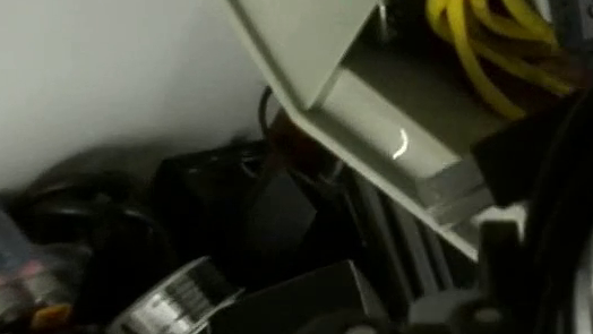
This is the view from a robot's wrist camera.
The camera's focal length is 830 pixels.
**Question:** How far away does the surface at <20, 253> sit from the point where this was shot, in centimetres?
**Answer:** Estimated at 29.8 centimetres.

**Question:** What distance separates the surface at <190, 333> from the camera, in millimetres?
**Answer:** The camera is 333 millimetres from the surface at <190, 333>.

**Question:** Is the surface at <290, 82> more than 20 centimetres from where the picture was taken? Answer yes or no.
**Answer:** yes

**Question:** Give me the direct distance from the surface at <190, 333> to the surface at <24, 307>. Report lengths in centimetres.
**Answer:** About 6.8 centimetres, straight-line.

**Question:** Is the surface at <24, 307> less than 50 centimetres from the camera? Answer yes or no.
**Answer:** yes

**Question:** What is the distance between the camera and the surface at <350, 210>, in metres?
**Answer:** 0.353 metres from the camera.

